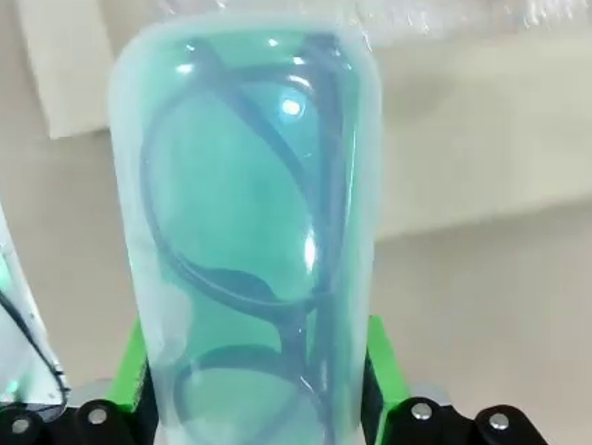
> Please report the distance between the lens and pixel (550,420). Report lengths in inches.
16.9 in
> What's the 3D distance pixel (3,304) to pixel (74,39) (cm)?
48.1 cm
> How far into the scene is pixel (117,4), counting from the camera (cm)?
25.2 cm
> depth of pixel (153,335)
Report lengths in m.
0.115 m
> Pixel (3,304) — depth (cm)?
59.4 cm
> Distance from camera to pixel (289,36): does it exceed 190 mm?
no
